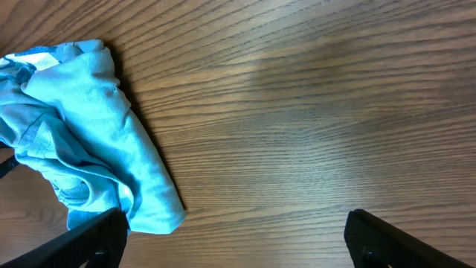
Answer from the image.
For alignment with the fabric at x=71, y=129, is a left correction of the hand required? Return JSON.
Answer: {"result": true}
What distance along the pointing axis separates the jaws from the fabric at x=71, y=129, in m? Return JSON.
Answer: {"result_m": 0.147}
